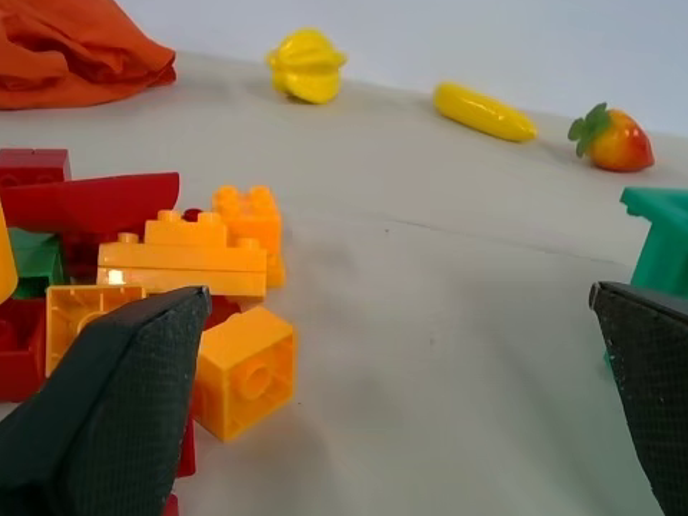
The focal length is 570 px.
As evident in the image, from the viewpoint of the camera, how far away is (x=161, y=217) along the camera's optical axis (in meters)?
0.23

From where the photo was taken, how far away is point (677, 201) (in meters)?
0.22

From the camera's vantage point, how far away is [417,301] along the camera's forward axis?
0.893 ft

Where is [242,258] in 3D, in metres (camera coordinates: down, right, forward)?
(0.000, -0.039, 0.221)

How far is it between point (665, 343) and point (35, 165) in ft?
0.77

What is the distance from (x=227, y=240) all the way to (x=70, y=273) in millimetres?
62

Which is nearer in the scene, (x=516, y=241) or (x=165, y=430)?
(x=165, y=430)

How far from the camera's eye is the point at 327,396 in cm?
20.6

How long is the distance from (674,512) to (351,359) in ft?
0.52

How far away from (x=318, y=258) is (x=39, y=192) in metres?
0.13

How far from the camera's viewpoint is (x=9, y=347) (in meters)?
0.18

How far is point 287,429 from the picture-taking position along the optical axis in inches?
7.45

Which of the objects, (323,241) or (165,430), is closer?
(165,430)

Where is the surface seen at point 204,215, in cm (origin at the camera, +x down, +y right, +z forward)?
(-1.7, -5.7, 23.6)

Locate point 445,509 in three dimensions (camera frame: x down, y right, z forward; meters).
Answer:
(0.076, 0.031, 0.167)

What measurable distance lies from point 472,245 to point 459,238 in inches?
0.44

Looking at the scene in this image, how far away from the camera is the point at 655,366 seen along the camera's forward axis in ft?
0.26

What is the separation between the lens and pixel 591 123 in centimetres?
50.3

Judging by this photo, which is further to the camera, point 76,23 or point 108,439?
point 76,23

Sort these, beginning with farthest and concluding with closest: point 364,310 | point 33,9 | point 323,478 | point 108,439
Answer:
point 33,9 → point 364,310 → point 323,478 → point 108,439

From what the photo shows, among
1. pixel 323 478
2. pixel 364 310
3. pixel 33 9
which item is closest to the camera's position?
pixel 323 478

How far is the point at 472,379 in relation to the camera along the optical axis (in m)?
0.23

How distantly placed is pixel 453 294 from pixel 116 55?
1.184 feet
